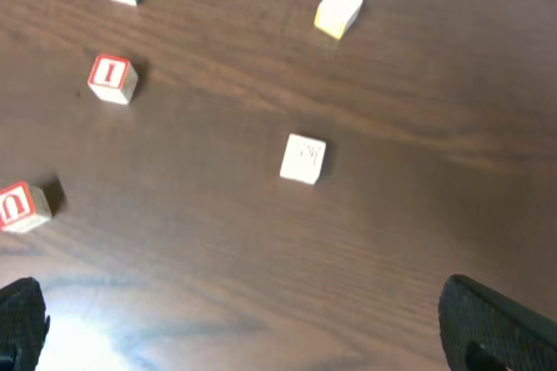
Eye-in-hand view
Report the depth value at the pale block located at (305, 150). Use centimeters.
32.8 centimeters
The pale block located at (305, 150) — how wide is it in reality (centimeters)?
3.0 centimeters
